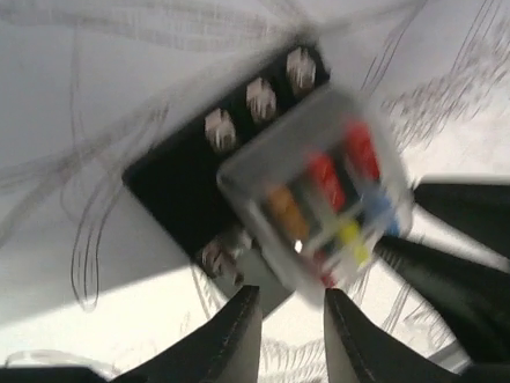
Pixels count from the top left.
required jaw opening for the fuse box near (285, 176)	0.074 m
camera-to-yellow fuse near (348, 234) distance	0.146 m
